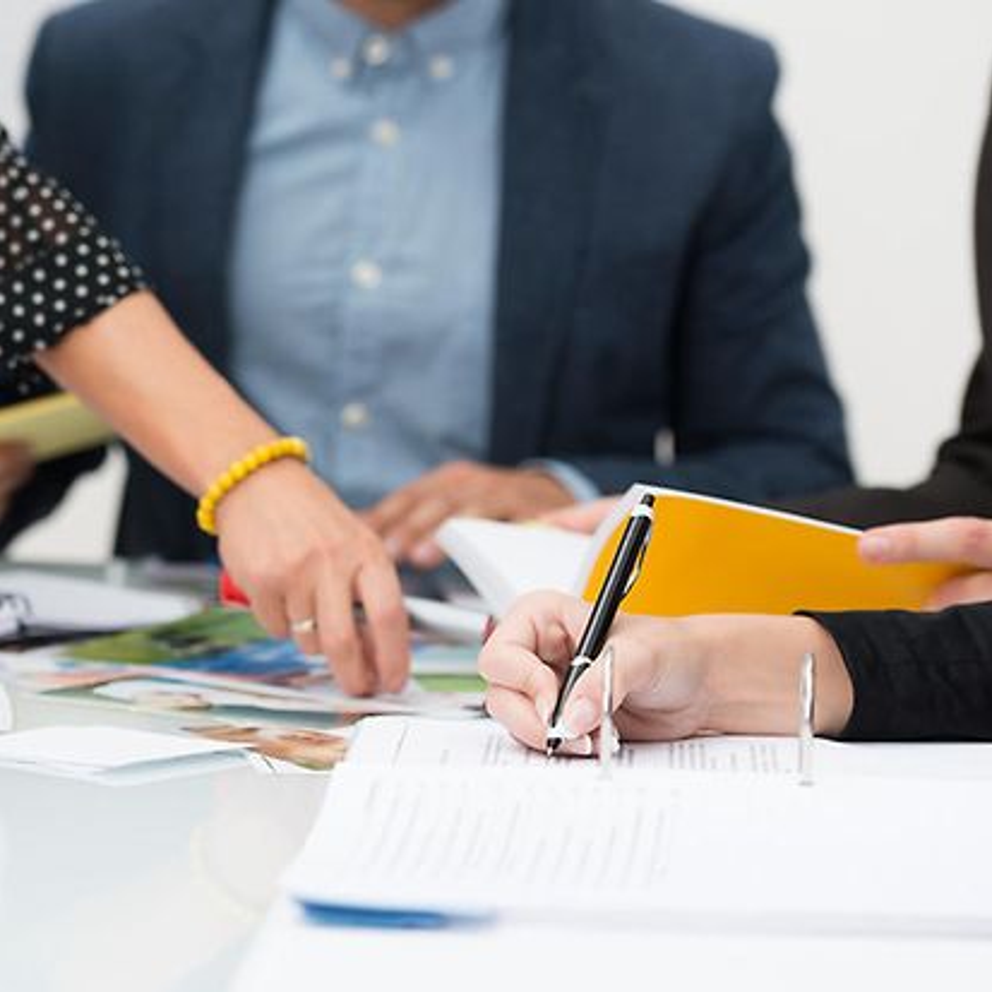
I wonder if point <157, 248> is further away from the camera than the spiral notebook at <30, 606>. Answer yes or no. yes
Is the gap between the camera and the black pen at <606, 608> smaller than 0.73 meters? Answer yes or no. no
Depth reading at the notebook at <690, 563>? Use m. 1.59 meters
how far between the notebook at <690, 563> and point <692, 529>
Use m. 0.02 meters
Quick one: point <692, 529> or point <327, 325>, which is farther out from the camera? point <327, 325>
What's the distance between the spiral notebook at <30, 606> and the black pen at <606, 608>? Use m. 0.52 meters
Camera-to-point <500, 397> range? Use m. 2.38 meters
